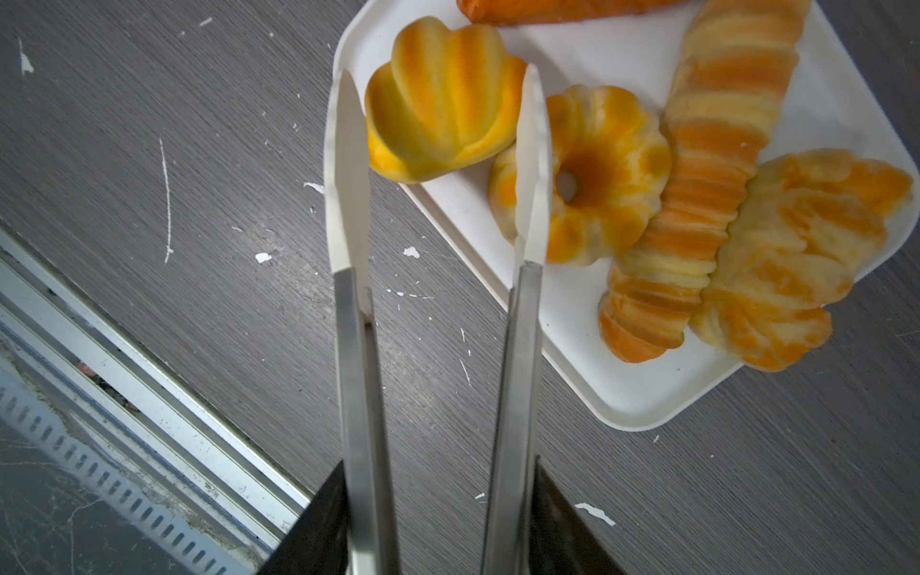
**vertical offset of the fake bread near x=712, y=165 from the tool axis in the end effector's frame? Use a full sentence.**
Measured in the wrist cam image, the fake bread near x=712, y=165's vertical distance from the end effector's aim line is 6.7 centimeters up.

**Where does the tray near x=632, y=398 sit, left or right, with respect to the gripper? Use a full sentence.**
Aligning the TCP with the tray near x=632, y=398 requires a shift to the right.

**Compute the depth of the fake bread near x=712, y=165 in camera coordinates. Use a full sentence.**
The image puts the fake bread near x=712, y=165 at a depth of 16.7 centimeters.

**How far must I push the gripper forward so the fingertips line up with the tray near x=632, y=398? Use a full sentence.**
Depth-wise, along the approach, the tray near x=632, y=398 lies in front of the fingers by 10.8 centimeters.

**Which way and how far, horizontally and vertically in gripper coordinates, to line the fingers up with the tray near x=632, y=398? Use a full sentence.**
Aligning the claw with the tray near x=632, y=398 in the end effector's frame takes 13.9 centimeters right and 7.9 centimeters down.

